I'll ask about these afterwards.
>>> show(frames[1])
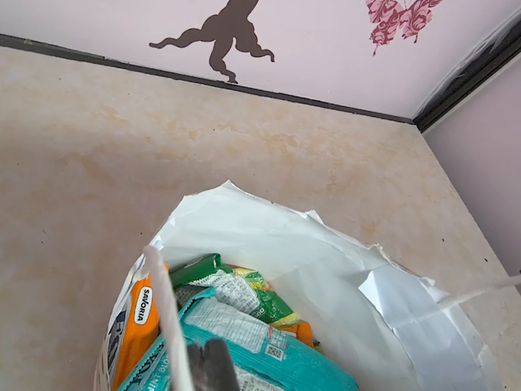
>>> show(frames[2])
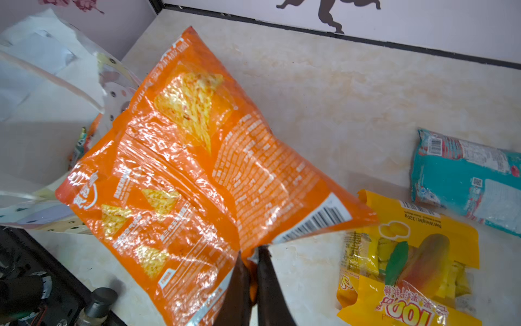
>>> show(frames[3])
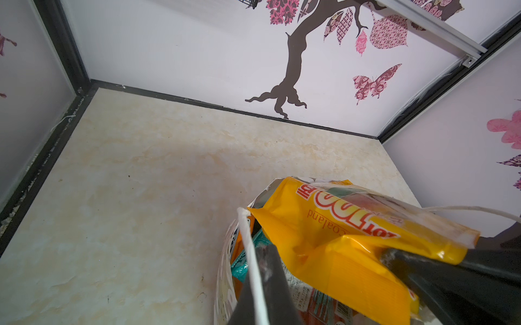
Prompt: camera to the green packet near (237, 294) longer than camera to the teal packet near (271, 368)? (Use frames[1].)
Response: Yep

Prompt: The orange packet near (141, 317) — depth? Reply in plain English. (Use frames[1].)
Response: The orange packet near (141, 317) has a depth from the camera of 22.2 centimeters.

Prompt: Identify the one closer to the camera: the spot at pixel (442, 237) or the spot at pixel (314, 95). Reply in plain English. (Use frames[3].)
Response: Comparing how far the spot at pixel (442, 237) and the spot at pixel (314, 95) are from the camera, the nearer is the spot at pixel (442, 237).

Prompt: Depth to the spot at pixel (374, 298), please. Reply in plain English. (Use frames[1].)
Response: Looking through the camera, the spot at pixel (374, 298) is about 28.6 centimeters away.

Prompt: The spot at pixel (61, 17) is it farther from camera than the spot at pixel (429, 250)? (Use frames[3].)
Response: Yep

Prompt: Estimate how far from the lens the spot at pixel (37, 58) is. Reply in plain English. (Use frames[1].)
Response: The distance from the camera to the spot at pixel (37, 58) is 49.1 centimeters.

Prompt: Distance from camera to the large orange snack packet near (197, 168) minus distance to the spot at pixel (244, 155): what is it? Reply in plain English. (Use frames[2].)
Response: The depth of the large orange snack packet near (197, 168) minus the depth of the spot at pixel (244, 155) comes out to 2.0 centimeters.

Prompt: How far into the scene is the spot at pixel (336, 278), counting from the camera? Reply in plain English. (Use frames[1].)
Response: The depth at the spot at pixel (336, 278) is 30.0 centimeters.

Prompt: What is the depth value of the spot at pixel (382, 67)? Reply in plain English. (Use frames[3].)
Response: The camera sees the spot at pixel (382, 67) at a depth of 65.9 centimeters.

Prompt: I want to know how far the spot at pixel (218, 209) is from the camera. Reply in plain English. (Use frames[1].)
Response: The range from the camera to the spot at pixel (218, 209) is 23.7 centimeters.

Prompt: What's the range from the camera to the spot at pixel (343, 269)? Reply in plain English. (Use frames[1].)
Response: Measured from the camera, the spot at pixel (343, 269) is 29.0 centimeters away.

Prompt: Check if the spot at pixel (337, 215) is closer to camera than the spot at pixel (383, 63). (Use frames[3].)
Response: Yep

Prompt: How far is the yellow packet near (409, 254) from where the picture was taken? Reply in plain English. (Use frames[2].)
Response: The image puts the yellow packet near (409, 254) at a depth of 23.2 centimeters.

